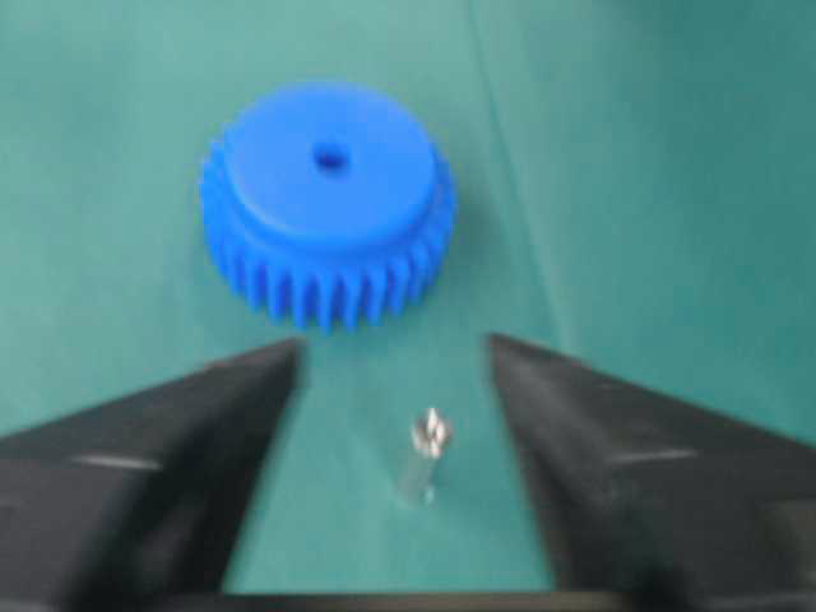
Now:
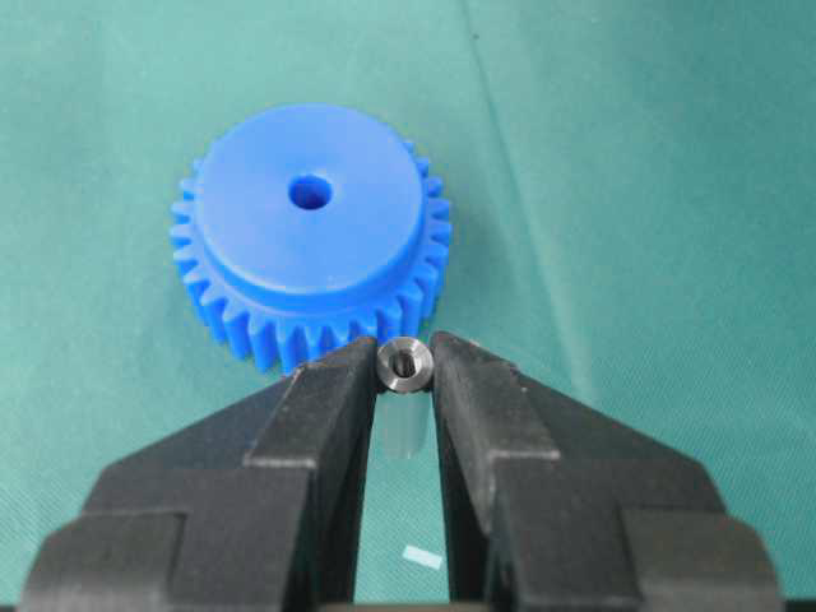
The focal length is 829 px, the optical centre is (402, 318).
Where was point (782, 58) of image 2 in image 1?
[758, 143]
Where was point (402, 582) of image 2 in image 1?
[411, 552]
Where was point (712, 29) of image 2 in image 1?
[698, 116]
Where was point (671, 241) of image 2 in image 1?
[660, 284]
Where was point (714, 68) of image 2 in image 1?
[700, 146]
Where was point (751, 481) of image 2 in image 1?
hidden
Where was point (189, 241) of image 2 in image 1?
moved
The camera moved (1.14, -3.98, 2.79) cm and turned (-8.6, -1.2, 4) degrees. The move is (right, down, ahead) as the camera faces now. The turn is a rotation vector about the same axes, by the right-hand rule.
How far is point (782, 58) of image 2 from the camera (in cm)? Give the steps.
Same point in image 1: (758, 143)
Lens distortion: small
Corrected for the turn = (758, 143) rotated by (8.6, 1.2, -4) degrees = (778, -22)
Disparity in y = -22 - 58 = -80 px
Pixels from centre = -22 - 318 = -340 px
Depth = (focal length * move down - pixels from centre * move ahead) / disparity = (829 * (-3.98) - (-340) * 2.79) / (-80) = (-3299.42 - (-948.6)) / (-80) = -2350.82 / (-80) = 29.4 cm
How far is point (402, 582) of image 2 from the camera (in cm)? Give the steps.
Same point in image 1: (411, 552)
Lens distortion: small
Corrected for the turn = (411, 552) rotated by (8.6, 1.2, -4) degrees = (439, 421)
Disparity in y = 421 - 582 = -161 px
Pixels from centre = 421 - 318 = 103 px
Depth = (focal length * move down - pixels from centre * move ahead) / disparity = (829 * (-3.98) - 103 * 2.79) / (-161) = (-3299.42 - 287.37) / (-161) = -3586.79 / (-161) = 22.3 cm
